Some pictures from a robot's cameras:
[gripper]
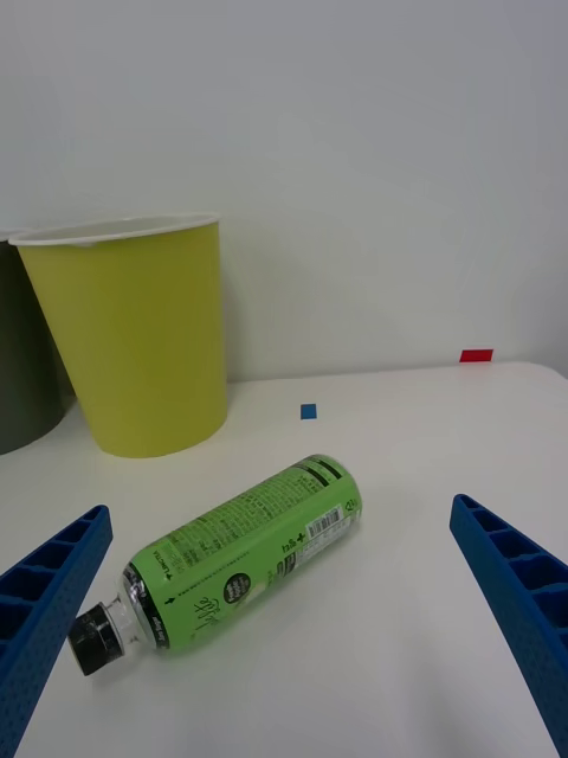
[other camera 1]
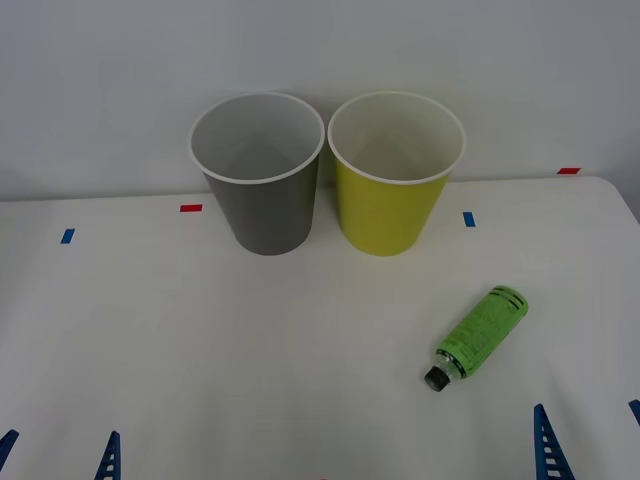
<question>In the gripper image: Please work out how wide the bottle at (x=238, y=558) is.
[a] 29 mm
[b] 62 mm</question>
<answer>[b]</answer>
